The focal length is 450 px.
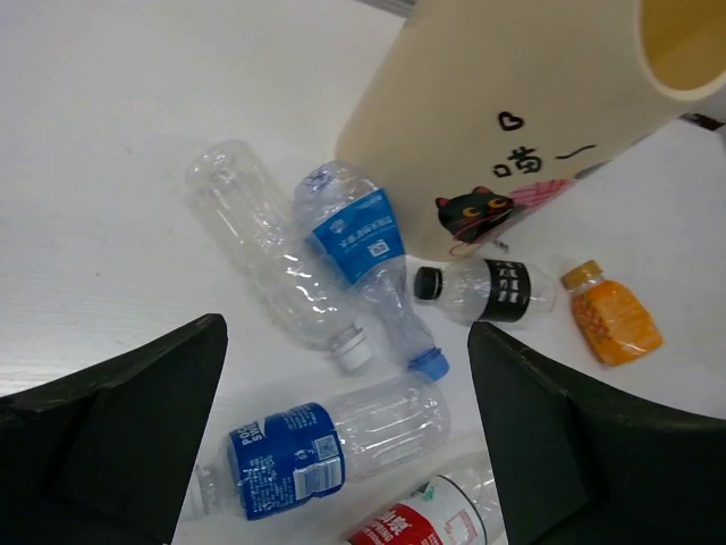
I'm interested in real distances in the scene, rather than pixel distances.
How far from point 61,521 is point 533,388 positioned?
0.089m

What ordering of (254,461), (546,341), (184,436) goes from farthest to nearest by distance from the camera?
(546,341), (254,461), (184,436)

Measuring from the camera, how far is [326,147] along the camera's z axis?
0.456 meters

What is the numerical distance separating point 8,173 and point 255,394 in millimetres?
252

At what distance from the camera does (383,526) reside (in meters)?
0.321

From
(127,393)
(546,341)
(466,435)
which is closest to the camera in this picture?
(127,393)

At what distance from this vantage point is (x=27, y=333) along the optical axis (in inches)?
12.07

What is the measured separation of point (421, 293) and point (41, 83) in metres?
0.373

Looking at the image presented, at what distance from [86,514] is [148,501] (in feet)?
0.074

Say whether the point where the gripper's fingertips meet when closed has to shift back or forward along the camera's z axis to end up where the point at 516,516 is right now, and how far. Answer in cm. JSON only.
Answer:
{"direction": "back", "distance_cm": 4.7}

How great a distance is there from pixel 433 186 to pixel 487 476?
9.84 inches

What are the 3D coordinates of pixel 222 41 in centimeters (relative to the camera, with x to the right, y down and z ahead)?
(-14.3, -24.0, 45.0)

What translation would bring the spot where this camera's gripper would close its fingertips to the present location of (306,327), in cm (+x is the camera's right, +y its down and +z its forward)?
(-4.3, 2.7, 23.8)

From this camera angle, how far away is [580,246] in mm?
561

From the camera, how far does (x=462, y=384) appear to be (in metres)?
0.429

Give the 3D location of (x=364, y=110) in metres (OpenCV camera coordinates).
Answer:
(0.001, -0.146, 0.392)

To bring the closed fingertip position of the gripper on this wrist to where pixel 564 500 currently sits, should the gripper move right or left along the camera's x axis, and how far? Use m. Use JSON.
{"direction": "right", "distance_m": 0.042}

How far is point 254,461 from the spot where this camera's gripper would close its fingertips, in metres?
0.180

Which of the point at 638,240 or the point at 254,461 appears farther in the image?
the point at 638,240

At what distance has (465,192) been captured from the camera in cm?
35.7

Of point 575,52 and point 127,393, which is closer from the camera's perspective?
point 127,393

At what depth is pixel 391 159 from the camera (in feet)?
1.256

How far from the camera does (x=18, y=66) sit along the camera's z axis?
36.2 centimetres

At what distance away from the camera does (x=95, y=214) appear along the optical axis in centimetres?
34.9

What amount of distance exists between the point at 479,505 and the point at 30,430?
0.342 meters

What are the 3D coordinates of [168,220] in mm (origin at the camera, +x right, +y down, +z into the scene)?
(-162, -47, 369)

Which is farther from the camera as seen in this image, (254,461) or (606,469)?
(254,461)
